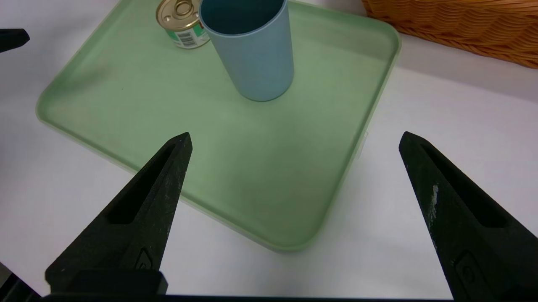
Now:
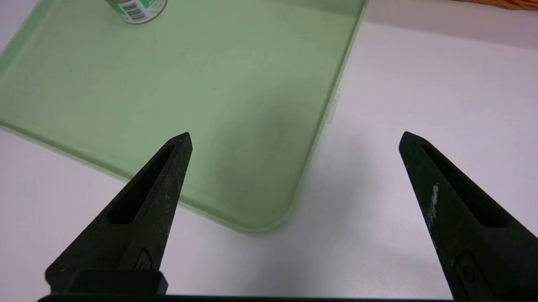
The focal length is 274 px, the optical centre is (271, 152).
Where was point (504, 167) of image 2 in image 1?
[519, 213]
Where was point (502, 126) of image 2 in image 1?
[518, 175]
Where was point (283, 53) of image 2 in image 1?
[319, 89]
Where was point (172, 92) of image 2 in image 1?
[216, 115]
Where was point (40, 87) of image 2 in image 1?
[95, 98]
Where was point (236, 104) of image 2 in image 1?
[273, 131]
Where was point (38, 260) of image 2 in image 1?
hidden
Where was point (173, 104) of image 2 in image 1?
[216, 126]
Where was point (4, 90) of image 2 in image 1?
[63, 98]
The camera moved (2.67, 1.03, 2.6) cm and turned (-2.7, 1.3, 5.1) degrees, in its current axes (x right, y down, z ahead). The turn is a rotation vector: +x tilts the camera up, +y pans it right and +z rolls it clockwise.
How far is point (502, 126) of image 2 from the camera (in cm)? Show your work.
Match in image 1: (518, 175)
Lens distortion: small
With the camera's turn undone = (518, 175) rotated by (2.7, -1.3, -5.1) degrees = (507, 140)
Parallax in y = 140 - 126 = 14 px
Pixels from centre = 140 - 152 = -12 px
Depth = (focal length * move down - pixels from centre * move ahead) / parallax = (274 * 1.03 - (-12) * 2.6) / 14 = (282.22 - (-31.2)) / 14 = 313.42 / 14 = 22.4 cm
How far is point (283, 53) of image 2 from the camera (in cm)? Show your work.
Match in image 1: (319, 89)
Lens distortion: small
With the camera's turn undone = (319, 89) rotated by (2.7, -1.3, -5.1) degrees = (307, 72)
Parallax in x = 307 - 283 = 24 px
Pixels from centre = 307 - 271 = 36 px
Depth = (focal length * move right - pixels from centre * move ahead) / parallax = (274 * 2.67 - 36 * 2.6) / 24 = (731.58 - 93.6) / 24 = 637.98 / 24 = 26.6 cm
